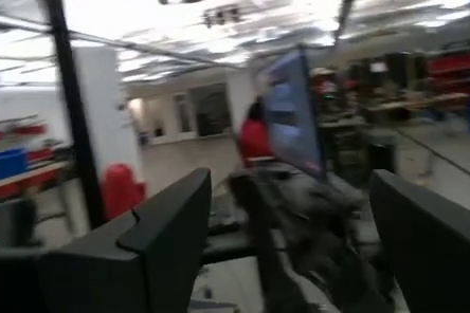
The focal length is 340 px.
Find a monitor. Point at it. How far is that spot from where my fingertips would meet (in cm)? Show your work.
Where the fingertips would meet: pixel (291, 182), depth ~ 10.9 cm
Monitor: pixel (287, 102), depth ~ 124.8 cm
Forward = object depth - fingertip depth = 124.8 - 10.9 = 113.9 cm
Right of the fingertips ~ 9.5 cm
Down from the fingertips ~ -9.8 cm
Straight-line distance = sqrt(forward**2 + right**2 + down**2) = sqrt(113.9**2 + 9.5**2 + (-9.8)**2) = 114.7 cm
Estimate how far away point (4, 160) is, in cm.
320.1
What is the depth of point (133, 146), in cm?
462.6
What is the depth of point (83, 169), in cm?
70.9
